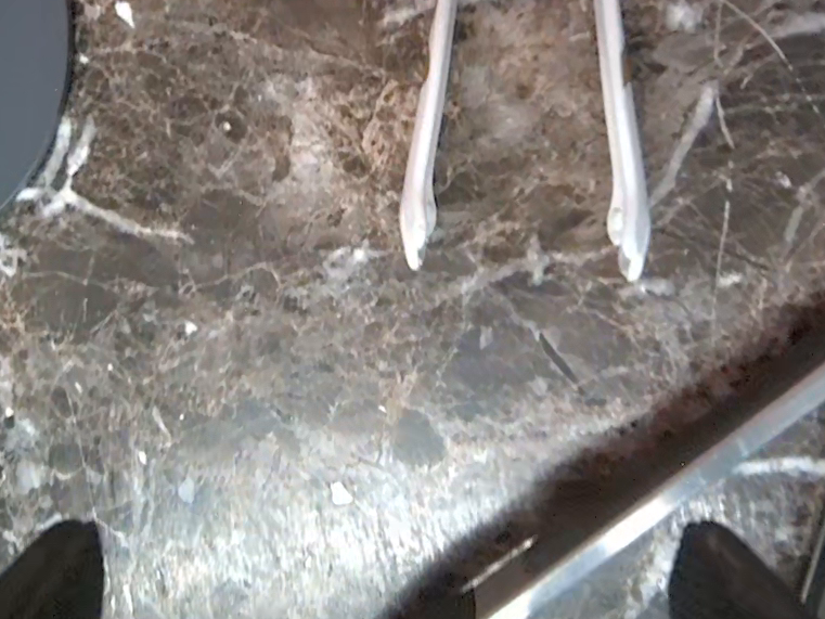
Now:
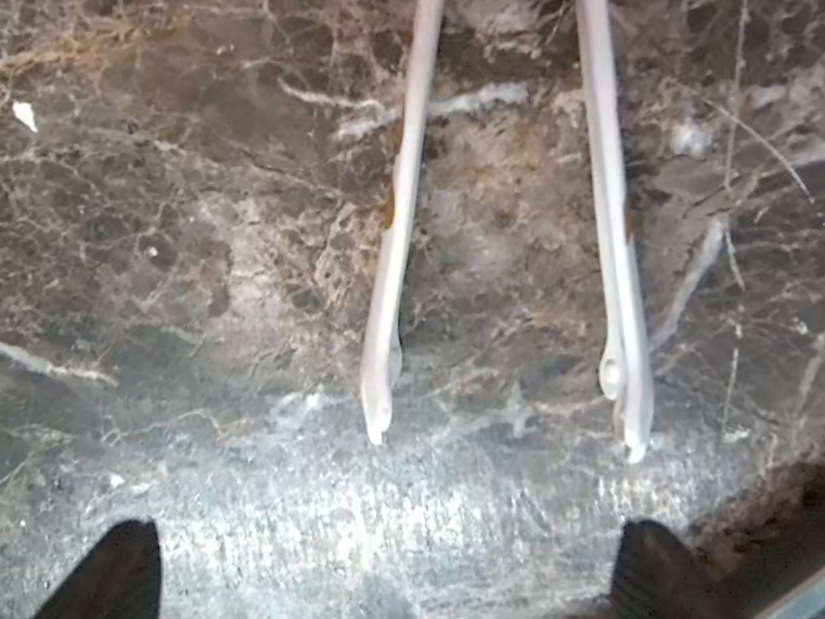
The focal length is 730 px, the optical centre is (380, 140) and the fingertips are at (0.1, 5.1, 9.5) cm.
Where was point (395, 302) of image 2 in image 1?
[428, 156]
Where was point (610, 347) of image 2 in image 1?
[615, 195]
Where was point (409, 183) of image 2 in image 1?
[441, 52]
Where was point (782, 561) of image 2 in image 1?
[769, 381]
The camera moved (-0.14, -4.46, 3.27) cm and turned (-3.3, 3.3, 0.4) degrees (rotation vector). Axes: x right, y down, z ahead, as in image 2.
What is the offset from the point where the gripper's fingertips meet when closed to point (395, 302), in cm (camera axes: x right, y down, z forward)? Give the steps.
In image 1: (428, 156)
Lens distortion: small
With the camera's turn undone = (428, 156) rotated by (3.3, -3.3, -0.4) degrees = (386, 114)
Shift in y = 114 - 302 = -188 px
Pixels from centre = 114 - 140 = -26 px
Depth = (focal length * move down - pixels from centre * move ahead) / shift = (730 * (-4.46) - (-26) * 3.27) / (-188) = (-3255.8 - (-85.02)) / (-188) = -3170.78 / (-188) = 16.9 cm
Right of the camera ≈ 0.3 cm
Down from the camera ≈ 3.5 cm
From the fingertips = (right, down, depth) - fingertips = (0.3, 3.5, 16.9) - (0.1, 5.1, 9.5) = (0.2, -1.6, 7.4) cm
Between the fingers? no
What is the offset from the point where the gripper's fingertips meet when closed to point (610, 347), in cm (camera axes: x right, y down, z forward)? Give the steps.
In image 1: (615, 195)
Lens distortion: small
With the camera's turn undone = (615, 195) rotated by (3.3, -3.3, -0.4) degrees = (569, 151)
Shift in y = 151 - 347 = -196 px
Pixels from centre = 151 - 140 = 11 px
Depth = (focal length * move down - pixels from centre * move ahead) / shift = (730 * (-4.46) - 11 * 3.27) / (-196) = (-3255.8 - 35.97) / (-196) = -3291.77 / (-196) = 16.8 cm
Right of the camera ≈ 5.3 cm
Down from the camera ≈ 4.4 cm
From the fingertips = (right, down, depth) - fingertips = (5.3, 4.4, 16.8) - (0.1, 5.1, 9.5) = (5.2, -0.7, 7.3) cm
Between the fingers? no
